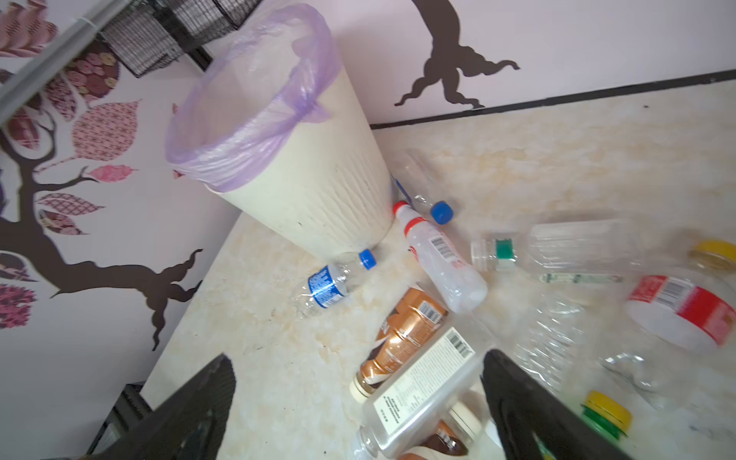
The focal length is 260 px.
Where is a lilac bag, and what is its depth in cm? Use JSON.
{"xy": [259, 88], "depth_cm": 45.4}
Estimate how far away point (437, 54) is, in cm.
50.3
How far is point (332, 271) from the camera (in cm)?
42.2
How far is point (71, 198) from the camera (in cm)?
52.0
